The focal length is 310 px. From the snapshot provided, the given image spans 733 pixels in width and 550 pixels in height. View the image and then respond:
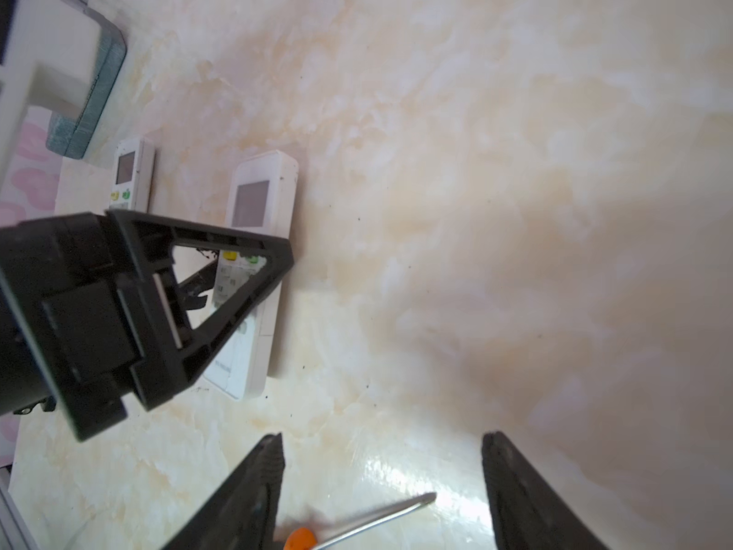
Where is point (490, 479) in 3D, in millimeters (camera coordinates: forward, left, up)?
(86, -36, -55)

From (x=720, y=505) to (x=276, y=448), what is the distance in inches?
5.04

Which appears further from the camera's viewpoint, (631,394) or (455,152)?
(455,152)

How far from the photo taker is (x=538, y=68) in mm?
122

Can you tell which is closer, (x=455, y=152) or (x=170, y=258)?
(x=170, y=258)

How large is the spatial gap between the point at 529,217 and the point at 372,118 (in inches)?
3.77

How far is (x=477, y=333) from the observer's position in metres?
0.124

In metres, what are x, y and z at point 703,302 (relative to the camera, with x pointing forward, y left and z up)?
(0.089, -0.102, -0.008)

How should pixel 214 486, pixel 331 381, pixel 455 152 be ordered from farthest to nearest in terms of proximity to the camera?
pixel 214 486 → pixel 331 381 → pixel 455 152

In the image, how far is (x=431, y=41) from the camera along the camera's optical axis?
5.94 inches

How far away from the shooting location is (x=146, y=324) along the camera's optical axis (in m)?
0.109

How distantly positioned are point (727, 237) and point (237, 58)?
30.2cm

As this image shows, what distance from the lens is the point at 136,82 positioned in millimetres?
355

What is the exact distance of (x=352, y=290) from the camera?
0.526ft

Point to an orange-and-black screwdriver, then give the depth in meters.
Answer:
(371, 519), 0.143 meters

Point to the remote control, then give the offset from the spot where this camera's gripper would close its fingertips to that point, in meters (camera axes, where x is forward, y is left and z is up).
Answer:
(259, 200), offset (0.084, 0.064, 0.091)

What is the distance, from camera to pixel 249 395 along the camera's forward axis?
6.65 inches

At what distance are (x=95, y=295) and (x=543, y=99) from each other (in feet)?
0.569

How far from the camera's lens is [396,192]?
0.497 feet
